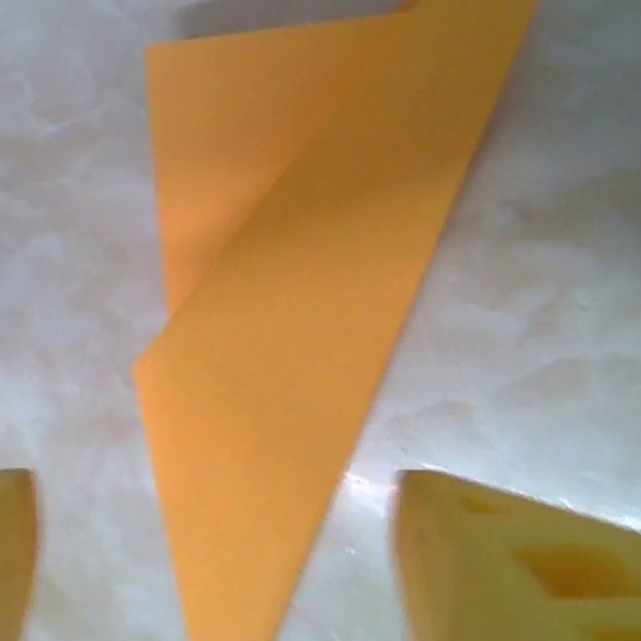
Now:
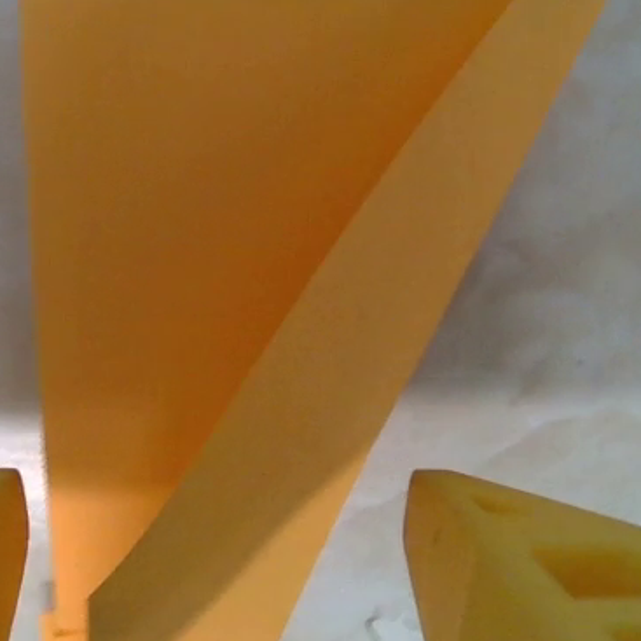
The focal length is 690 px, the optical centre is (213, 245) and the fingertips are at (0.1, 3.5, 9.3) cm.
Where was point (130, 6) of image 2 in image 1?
[204, 51]
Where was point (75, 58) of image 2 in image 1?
[175, 85]
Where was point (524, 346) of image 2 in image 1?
[530, 291]
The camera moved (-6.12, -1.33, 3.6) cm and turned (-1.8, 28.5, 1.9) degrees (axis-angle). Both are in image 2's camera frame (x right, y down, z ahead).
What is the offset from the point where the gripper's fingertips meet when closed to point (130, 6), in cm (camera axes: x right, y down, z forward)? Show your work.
In image 1: (204, 51)
Lens distortion: small
Corrected for the turn = (204, 51) rotated by (1.8, -28.5, -1.9) degrees = (-184, 3)
Parallax in x = -184 − 130 = -314 px
Pixels from centre = -184 − 213 = -397 px
Depth = (focal length × move right − pixels from centre × move ahead) ÷ parallax = (690 × (-6.12) − (-397) × 3.6) ÷ (-314) = (-4222.8 − (-1429.2)) ÷ (-314) = -2793.6 ÷ (-314) = 8.9 cm
Right of the camera = (x − centre x) × depth ÷ focal length = (130 − 213) × 8.9 ÷ 690 = -1.1 cm
Down from the camera = (y − centre y) × depth ÷ focal length = (6 − 245) × 8.9 ÷ 690 = -3.1 cm
Offset = (right, down, depth) − fingertips = (-1.1, -3.1, 8.9) − (0.1, 3.5, 9.3) = (-1.2, -6.6, -0.4) cm
Between the fingers? no
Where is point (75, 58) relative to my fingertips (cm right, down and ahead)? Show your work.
In image 1: (175, 85)
Lens distortion: small
Corrected for the turn = (175, 85) rotated by (1.8, -28.5, -1.9) degrees = (-222, 39)
Parallax in x = -222 − 75 = -297 px
Pixels from centre = -222 − 213 = -435 px
Depth = (focal length × move right − pixels from centre × move ahead) ÷ parallax = (690 × (-6.12) − (-435) × 3.6) ÷ (-297) = (-4222.8 − (-1566)) ÷ (-297) = -2656.8 ÷ (-297) = 8.9 cm
Right of the camera = (x − centre x) × depth ÷ focal length = (75 − 213) × 8.9 ÷ 690 = -1.8 cm
Down from the camera = (y − centre y) × depth ÷ focal length = (58 − 245) × 8.9 ÷ 690 = -2.4 cm
Offset = (right, down, depth) − fingertips = (-1.8, -2.4, 8.9) − (0.1, 3.5, 9.3) = (-1.9, -5.9, -0.4) cm
Between the fingers? no
